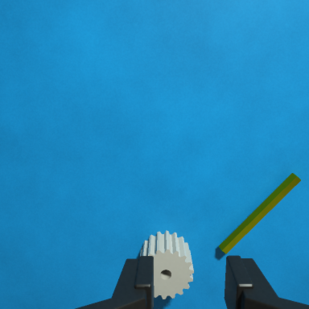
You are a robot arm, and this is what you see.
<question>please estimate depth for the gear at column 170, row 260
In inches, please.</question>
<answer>6.3 inches</answer>
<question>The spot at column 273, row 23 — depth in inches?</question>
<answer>6.0 inches</answer>
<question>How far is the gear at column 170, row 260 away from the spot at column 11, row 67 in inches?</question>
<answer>5.4 inches</answer>
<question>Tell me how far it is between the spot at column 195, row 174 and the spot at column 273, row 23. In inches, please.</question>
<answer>3.7 inches</answer>
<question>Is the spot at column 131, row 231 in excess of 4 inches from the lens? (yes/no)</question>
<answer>yes</answer>
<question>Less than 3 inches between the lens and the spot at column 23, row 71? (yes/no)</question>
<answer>no</answer>
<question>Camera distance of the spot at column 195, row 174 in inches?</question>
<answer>6.8 inches</answer>
